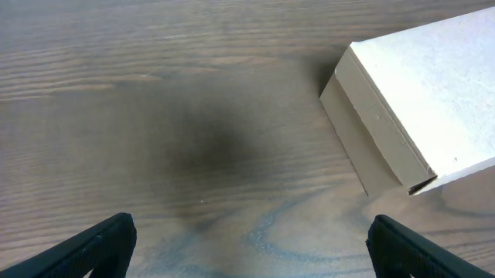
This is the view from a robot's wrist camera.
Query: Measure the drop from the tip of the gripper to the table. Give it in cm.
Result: approximately 18.0 cm
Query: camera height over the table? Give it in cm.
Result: approximately 28.1 cm
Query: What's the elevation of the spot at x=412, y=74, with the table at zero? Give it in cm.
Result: approximately 10.5 cm
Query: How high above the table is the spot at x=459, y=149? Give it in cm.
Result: approximately 10.7 cm
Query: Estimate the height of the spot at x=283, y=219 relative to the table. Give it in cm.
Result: approximately 0.0 cm
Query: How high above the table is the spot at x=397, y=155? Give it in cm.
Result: approximately 8.4 cm
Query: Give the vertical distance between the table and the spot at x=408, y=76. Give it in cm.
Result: approximately 10.5 cm
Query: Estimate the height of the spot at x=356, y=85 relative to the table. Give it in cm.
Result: approximately 8.5 cm
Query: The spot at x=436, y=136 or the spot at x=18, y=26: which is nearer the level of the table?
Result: the spot at x=18, y=26
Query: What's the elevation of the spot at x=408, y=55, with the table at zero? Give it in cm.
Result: approximately 10.5 cm
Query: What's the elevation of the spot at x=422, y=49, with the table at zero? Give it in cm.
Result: approximately 10.5 cm
